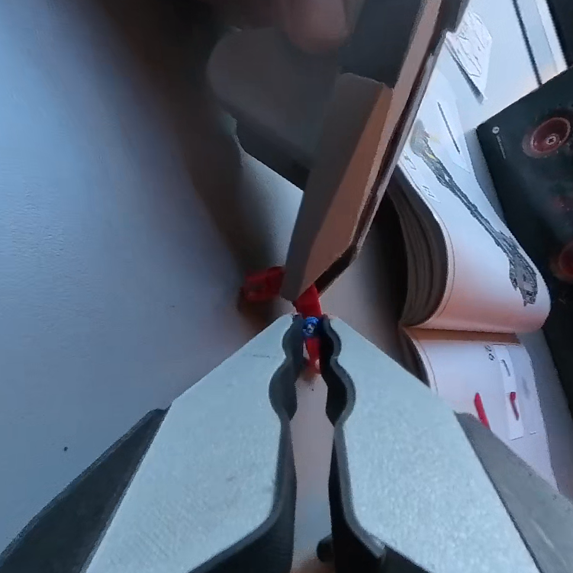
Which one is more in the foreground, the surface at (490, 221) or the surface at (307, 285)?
I'd say the surface at (307, 285).
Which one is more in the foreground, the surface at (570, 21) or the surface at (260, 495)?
I'd say the surface at (260, 495).
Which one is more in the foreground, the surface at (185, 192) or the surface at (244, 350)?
I'd say the surface at (244, 350).
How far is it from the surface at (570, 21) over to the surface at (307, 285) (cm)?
I'd say 210.8 centimeters.
